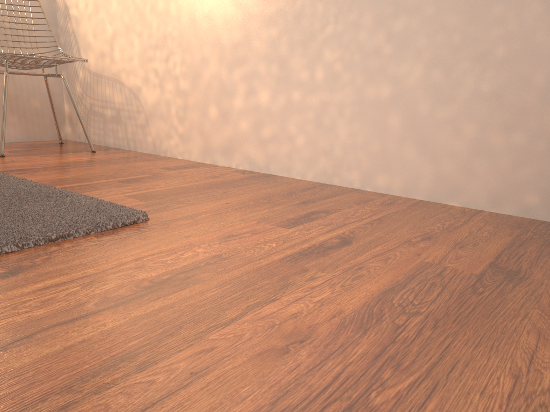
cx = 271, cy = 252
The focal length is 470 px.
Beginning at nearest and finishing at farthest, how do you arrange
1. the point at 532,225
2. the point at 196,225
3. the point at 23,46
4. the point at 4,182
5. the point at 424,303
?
the point at 424,303 → the point at 196,225 → the point at 532,225 → the point at 4,182 → the point at 23,46

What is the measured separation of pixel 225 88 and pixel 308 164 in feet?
1.84

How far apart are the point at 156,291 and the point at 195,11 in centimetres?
180

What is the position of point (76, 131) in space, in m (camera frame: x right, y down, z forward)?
(-1.23, -0.76, 2.98)

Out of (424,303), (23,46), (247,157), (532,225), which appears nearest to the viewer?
(424,303)

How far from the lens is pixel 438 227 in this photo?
1.41m

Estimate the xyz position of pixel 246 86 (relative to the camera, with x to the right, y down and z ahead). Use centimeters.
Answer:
(-11, -75, 213)

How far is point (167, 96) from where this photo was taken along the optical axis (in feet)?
8.00

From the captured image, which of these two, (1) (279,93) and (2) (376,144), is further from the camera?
(1) (279,93)

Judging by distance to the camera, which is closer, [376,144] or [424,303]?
[424,303]

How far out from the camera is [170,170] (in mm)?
2129

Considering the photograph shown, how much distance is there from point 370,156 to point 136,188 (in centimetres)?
90

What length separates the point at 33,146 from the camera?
104 inches

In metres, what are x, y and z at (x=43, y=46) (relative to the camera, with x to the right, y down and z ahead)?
(-1.35, -1.22, 2.80)

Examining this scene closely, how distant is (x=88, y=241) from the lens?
1114mm

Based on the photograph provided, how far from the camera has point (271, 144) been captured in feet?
6.97

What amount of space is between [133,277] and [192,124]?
1.62 m

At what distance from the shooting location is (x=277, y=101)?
2052 millimetres

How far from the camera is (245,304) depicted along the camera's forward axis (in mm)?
830

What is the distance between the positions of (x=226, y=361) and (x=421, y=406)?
0.85 ft

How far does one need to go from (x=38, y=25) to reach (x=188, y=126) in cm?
121

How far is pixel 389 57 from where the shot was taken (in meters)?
1.73

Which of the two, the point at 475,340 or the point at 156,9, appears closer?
the point at 475,340
